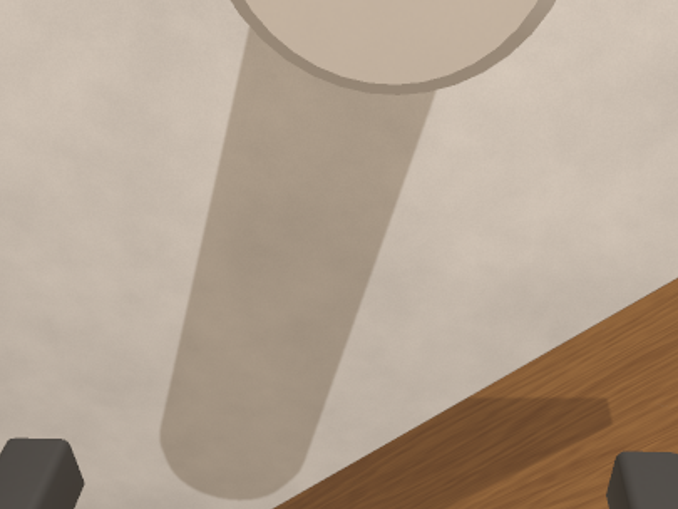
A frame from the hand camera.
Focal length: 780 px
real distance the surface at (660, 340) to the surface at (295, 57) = 66.9 centimeters
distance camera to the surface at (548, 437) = 75.5 centimeters
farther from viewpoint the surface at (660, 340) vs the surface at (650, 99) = The surface at (660, 340)
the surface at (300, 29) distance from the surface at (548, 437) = 68.7 centimeters
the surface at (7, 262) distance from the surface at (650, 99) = 27.1 centimeters
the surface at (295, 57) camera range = 14.6 centimeters
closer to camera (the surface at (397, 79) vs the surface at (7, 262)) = The surface at (397, 79)
